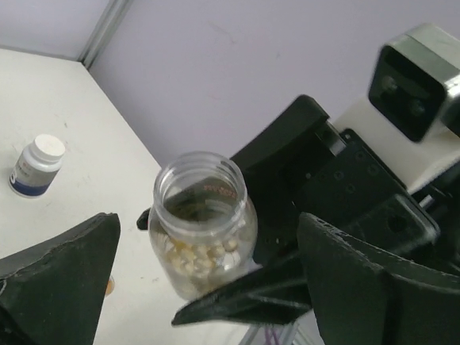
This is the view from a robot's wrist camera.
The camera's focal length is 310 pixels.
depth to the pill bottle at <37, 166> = 0.40 metres.
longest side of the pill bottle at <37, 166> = 0.09 metres.
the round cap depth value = 0.40 metres.
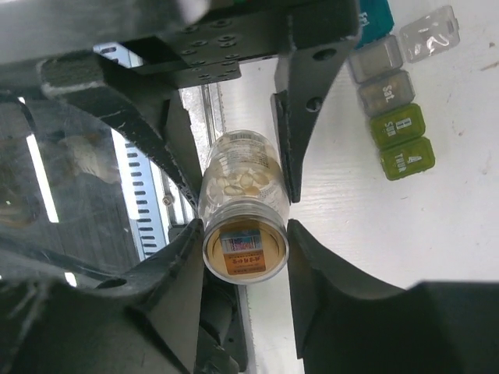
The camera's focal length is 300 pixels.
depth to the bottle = 0.13 metres.
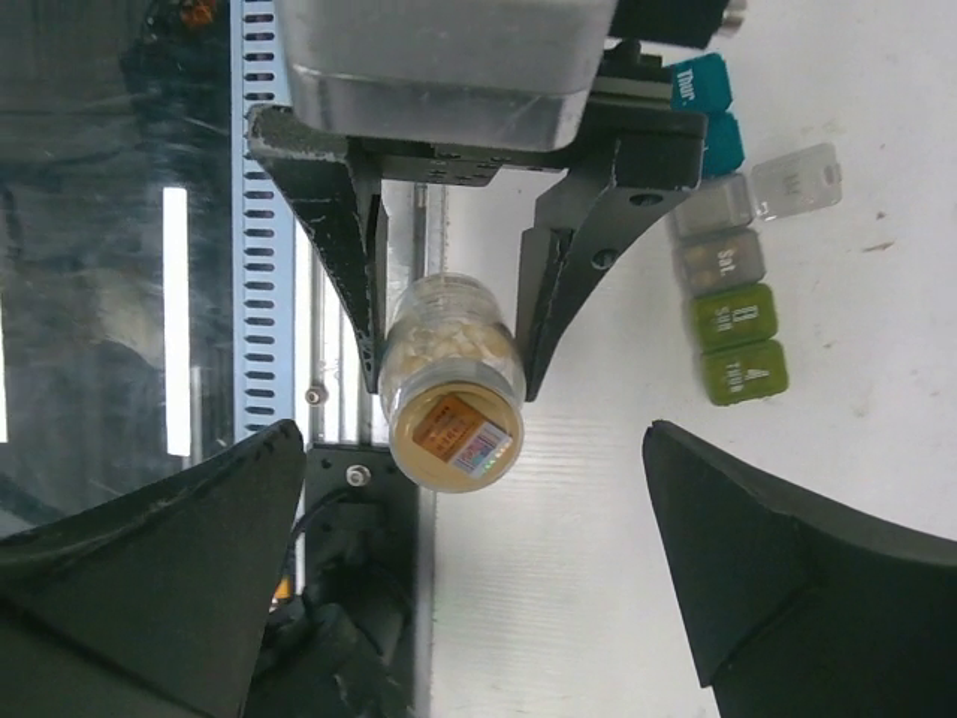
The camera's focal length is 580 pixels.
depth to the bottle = 0.17 metres.
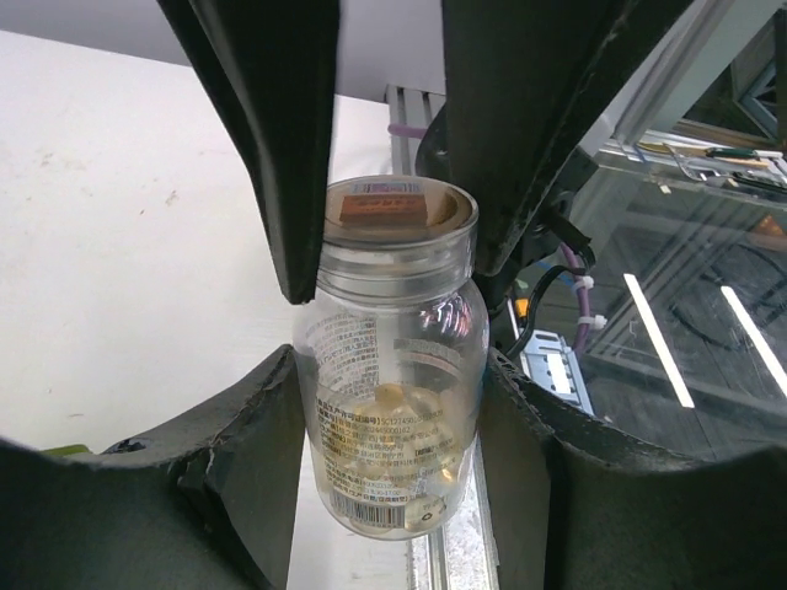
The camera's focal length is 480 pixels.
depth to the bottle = 0.10 metres.
